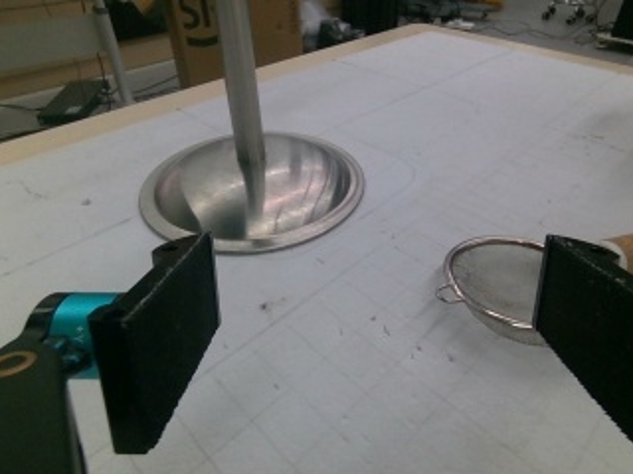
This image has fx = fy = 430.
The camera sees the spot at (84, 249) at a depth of 0.24 m.
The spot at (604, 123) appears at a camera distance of 0.36 m.
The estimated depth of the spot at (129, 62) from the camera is 2.36 m.
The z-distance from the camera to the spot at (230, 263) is 0.23 m.
